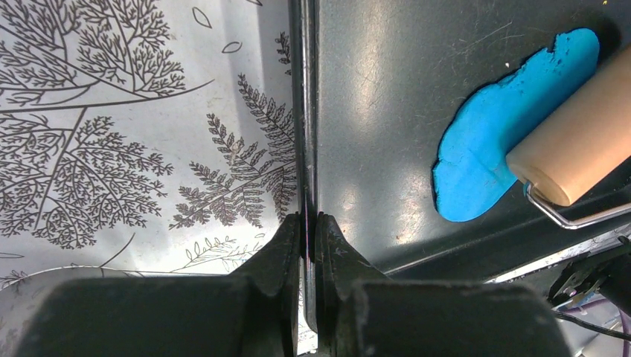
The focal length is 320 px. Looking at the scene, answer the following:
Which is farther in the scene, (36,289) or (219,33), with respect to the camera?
(36,289)

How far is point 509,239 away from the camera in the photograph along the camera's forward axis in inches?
10.02

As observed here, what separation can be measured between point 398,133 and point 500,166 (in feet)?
0.29

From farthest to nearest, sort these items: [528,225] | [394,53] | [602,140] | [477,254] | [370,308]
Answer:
[528,225] → [477,254] → [602,140] → [394,53] → [370,308]

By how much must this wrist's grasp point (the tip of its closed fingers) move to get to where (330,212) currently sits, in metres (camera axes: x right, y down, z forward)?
(0.009, -0.003, 0.018)

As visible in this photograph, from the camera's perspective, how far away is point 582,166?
0.17 meters

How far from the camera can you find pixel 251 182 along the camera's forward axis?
5.45 inches

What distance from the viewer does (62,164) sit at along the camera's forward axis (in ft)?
0.35

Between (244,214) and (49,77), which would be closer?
(49,77)

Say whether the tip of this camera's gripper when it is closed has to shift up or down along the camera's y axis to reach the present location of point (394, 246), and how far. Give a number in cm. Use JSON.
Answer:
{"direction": "down", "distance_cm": 2.3}

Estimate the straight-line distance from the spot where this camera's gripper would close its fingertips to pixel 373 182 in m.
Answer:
0.04

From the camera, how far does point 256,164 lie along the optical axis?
134 mm

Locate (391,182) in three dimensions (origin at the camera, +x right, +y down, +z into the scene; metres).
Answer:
(0.040, 0.000, 0.173)

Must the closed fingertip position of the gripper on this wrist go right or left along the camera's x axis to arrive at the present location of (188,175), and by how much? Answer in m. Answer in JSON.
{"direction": "left", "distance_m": 0.048}

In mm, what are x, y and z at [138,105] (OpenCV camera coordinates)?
(-59, -25, 105)

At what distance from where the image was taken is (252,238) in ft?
0.52

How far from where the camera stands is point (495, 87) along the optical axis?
162 millimetres

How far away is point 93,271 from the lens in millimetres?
134

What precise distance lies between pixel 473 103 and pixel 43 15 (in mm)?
171

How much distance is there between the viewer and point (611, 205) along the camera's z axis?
28.1cm

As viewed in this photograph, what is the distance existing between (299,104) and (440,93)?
2.89 inches

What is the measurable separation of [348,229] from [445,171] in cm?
6.5

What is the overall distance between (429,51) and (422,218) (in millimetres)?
104

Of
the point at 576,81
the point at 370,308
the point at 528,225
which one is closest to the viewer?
the point at 370,308

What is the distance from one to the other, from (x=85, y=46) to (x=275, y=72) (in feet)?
0.19

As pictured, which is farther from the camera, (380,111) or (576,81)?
(576,81)

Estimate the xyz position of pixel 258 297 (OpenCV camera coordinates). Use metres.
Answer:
(-0.007, 0.014, 0.039)
